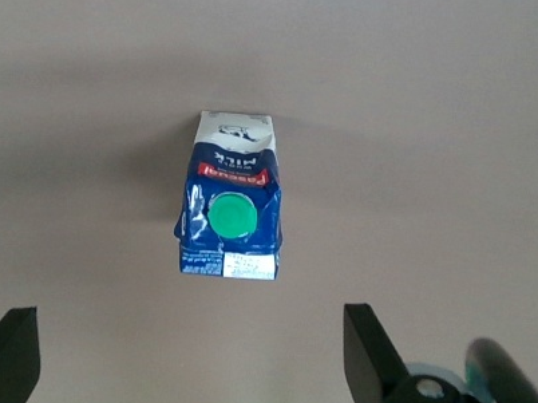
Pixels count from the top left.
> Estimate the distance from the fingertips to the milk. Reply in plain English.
Estimated at 20.2 cm.
